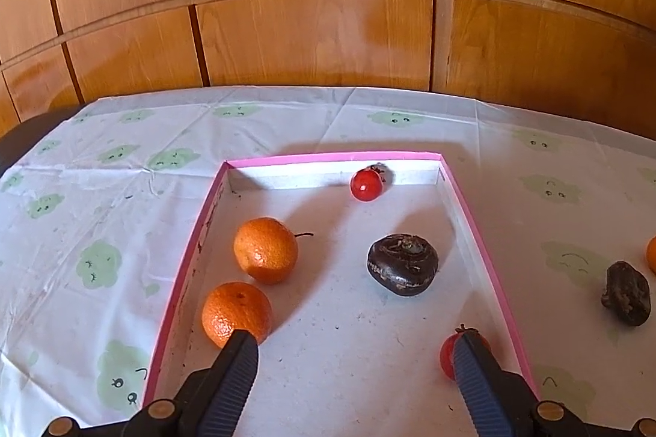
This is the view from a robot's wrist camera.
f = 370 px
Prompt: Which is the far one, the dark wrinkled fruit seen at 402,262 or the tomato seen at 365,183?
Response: tomato

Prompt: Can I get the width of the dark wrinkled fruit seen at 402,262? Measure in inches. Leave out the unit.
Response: 1.7

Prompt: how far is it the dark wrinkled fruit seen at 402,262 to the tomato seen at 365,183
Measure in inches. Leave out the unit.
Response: 3.5

